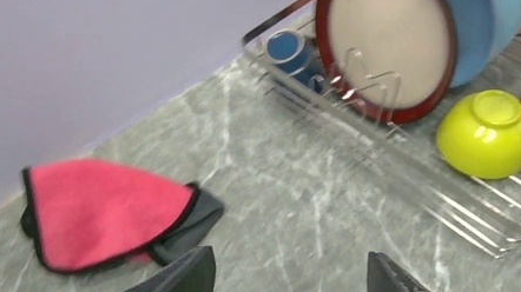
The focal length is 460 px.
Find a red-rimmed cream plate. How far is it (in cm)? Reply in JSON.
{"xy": [384, 22], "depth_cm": 53.0}
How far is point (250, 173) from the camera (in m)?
0.586
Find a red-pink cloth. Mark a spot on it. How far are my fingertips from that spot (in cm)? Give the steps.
Where the fingertips would meet: at (290, 260), depth ≈ 14.9 cm
Red-pink cloth: at (99, 211), depth ≈ 52.6 cm
Forward = object depth − fingertip depth = 52.6 − 14.9 = 37.7 cm
Right of the fingertips ≈ -23.3 cm
Down from the fingertips ≈ -1.1 cm
Straight-line distance = √(forward² + right² + down²) = √(37.7² + (-23.3)² + (-1.1)²) = 44.3 cm
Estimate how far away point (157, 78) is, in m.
0.641
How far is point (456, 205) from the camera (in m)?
0.540
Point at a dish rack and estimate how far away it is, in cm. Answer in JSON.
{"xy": [496, 214], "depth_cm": 51.9}
